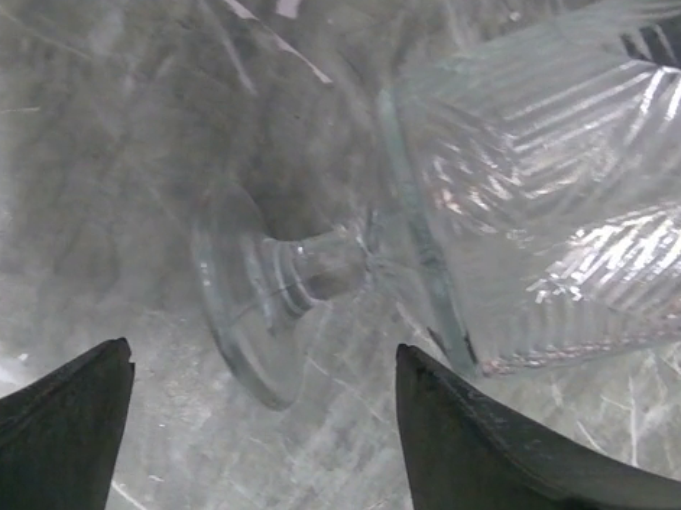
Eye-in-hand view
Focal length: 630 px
Query: depth from camera for pixel column 13, row 126
Answer in metres.
Result: about 0.139 m
Query: which of pixel column 0, row 247 and pixel column 677, row 357 does the camera see from farther away
Result: pixel column 677, row 357
Query: How far is pixel column 213, row 169 to pixel column 0, row 247 in metres?
Result: about 0.056 m
